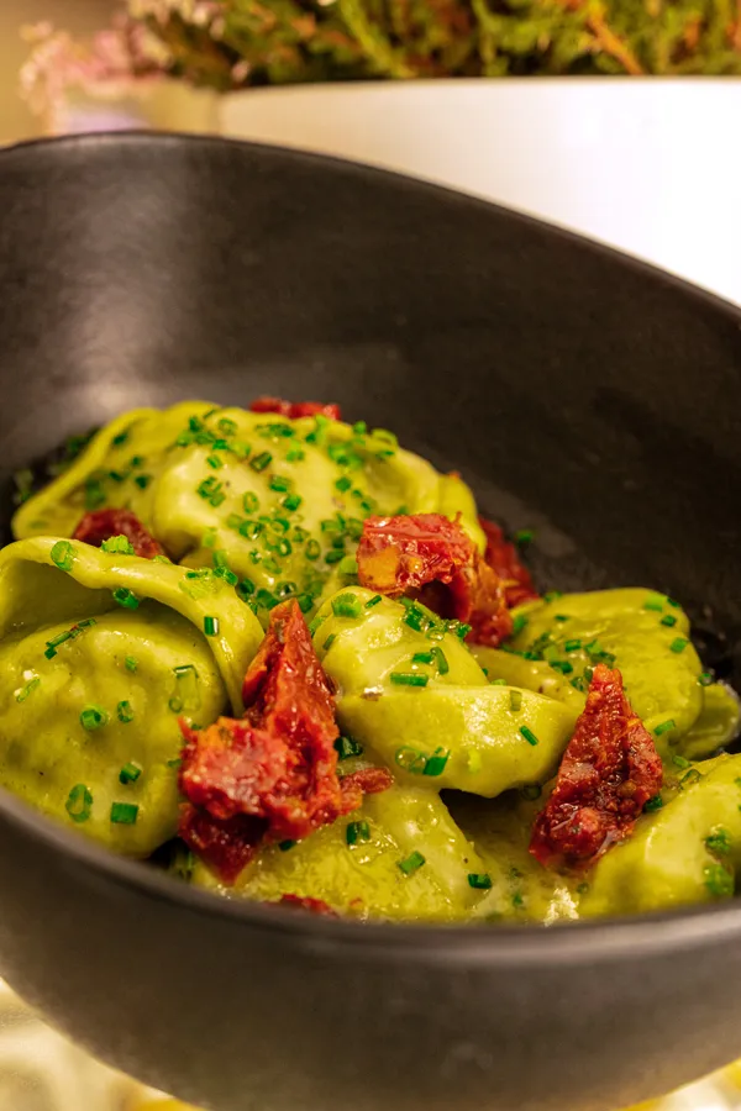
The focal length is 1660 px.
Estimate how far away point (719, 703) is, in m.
0.242
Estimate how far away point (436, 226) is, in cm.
28.2
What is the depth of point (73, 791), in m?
0.197
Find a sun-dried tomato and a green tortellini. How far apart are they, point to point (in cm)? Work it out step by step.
Sun-dried tomato: at (272, 749), depth ≈ 19.1 cm
Green tortellini: at (247, 494), depth ≈ 24.0 cm
Gap in the image plane ≈ 3.2 cm
Depth gap = 24.0 - 19.1 = 4.9 cm
Straight-line distance = sqrt(gap in the image plane^2 + depth gap^2) = sqrt(3.2^2 + 4.9^2) = 5.9 cm
